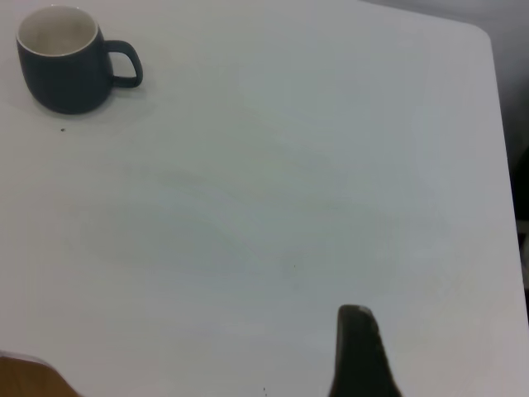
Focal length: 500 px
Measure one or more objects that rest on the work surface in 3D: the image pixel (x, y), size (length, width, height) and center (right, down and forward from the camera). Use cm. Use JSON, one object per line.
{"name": "dark gray mug", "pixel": [63, 52], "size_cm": [11.7, 7.7, 8.8], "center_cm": [-19.8, -14.6, 55.7]}

